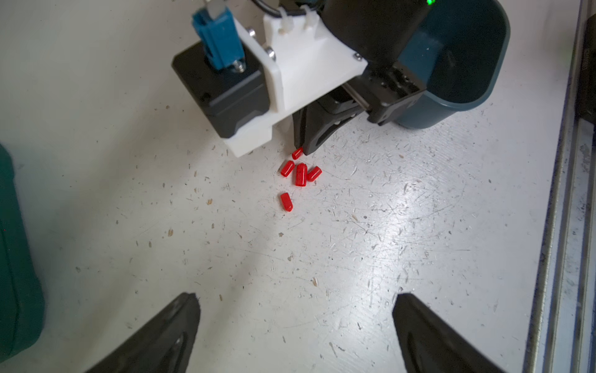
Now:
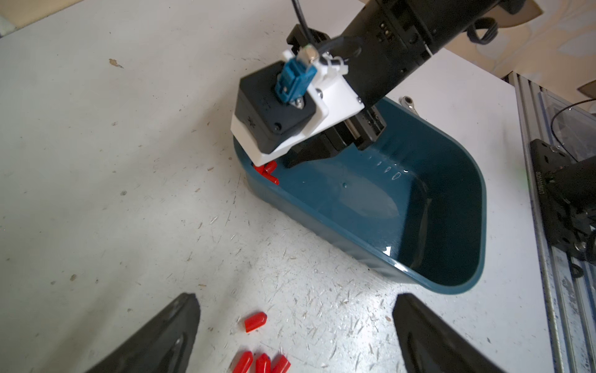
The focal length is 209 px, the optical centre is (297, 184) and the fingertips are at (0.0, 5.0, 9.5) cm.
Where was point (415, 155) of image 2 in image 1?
[444, 22]
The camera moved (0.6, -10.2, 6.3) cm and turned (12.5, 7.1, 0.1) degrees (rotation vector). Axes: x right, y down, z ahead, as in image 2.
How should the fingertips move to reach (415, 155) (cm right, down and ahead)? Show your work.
Same point in image 1: (444, 22)
Lens distortion: small, but non-square pixels can throw off triangulation
Estimated depth ≈ 26.2 cm
Right of the camera ≈ 14.9 cm
Down from the camera ≈ -3.3 cm
Offset = (right, down, depth) − fingertips = (14.9, -3.3, 26.2) − (0.0, 5.0, 9.5) = (14.9, -8.3, 16.7) cm
Between the fingers? no
